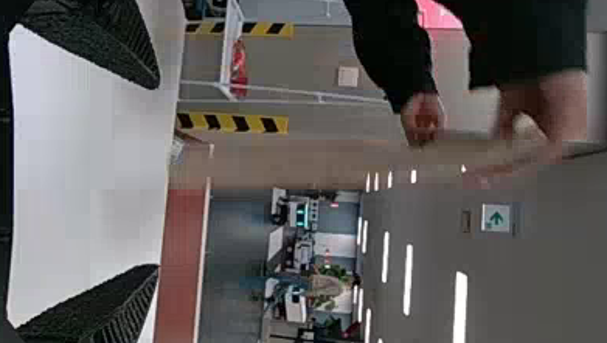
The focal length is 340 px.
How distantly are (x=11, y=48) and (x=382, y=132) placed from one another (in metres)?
1.932

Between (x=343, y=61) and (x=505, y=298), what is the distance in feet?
8.251

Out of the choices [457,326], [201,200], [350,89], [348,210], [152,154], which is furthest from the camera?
[348,210]

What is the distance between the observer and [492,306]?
3.175 metres

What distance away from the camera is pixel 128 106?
17.78 inches

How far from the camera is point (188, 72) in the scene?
216.0 cm

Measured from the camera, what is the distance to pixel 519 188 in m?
2.870

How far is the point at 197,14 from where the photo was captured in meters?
2.191

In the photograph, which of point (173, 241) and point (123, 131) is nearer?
point (123, 131)

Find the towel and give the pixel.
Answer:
(300, 162)

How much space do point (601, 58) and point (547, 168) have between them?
0.816m

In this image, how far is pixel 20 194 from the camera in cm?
29.6

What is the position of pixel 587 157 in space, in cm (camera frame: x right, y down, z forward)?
(178.1, -8.7, 213.6)

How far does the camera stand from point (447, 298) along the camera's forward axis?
4.307 m

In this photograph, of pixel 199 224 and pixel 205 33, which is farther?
pixel 199 224

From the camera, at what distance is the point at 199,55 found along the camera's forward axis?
2.171 m

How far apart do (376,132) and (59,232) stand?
188.4 centimetres

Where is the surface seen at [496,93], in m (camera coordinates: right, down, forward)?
(1.148, -0.464, 2.030)
